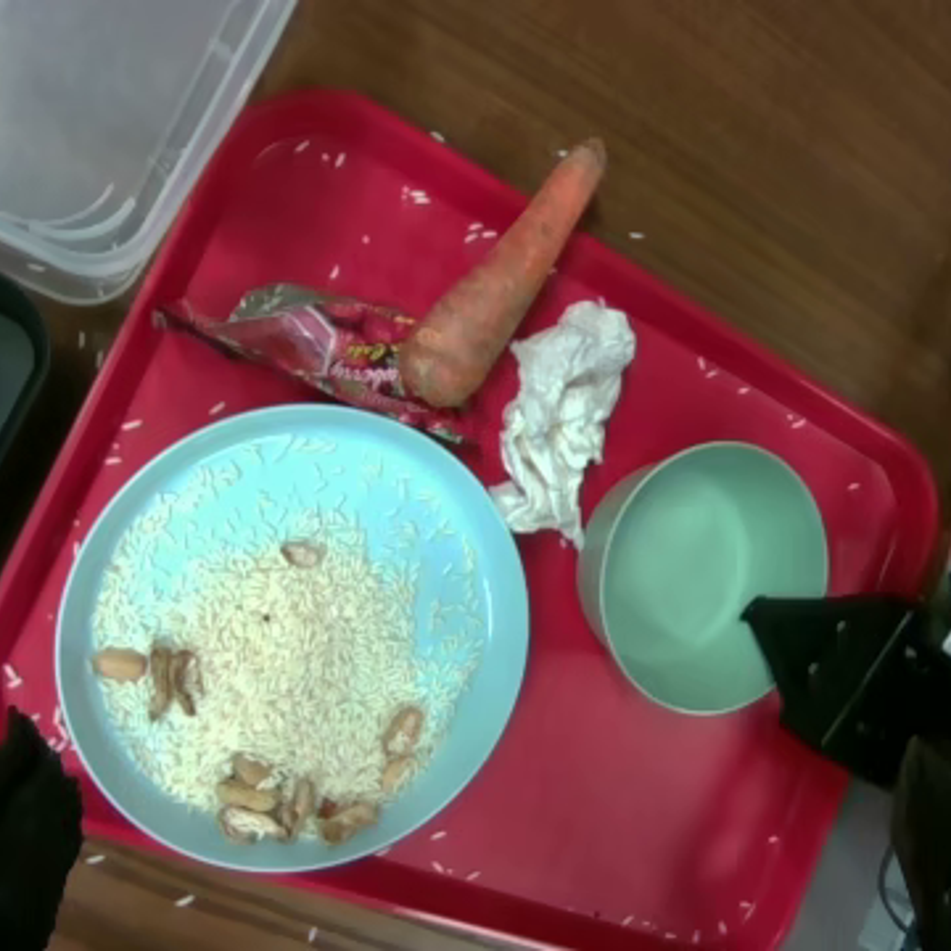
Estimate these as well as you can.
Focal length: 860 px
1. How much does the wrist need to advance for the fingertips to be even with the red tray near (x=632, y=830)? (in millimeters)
227 millimeters.
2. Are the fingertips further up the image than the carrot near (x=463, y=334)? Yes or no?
No.
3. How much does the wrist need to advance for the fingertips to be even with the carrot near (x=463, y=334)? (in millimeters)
257 millimeters.
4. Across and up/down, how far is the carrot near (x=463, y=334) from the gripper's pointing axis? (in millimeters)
Left: 8 millimeters / down: 25 millimeters.
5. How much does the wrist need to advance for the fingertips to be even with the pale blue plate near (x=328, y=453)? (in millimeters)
243 millimeters.
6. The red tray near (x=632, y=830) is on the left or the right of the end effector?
Right.
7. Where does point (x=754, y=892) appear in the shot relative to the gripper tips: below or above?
Below.
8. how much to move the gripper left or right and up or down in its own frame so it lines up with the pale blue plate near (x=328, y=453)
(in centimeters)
Left: 6.3 centimeters / down: 7.0 centimeters.
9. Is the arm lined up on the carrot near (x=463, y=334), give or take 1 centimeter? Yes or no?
No.
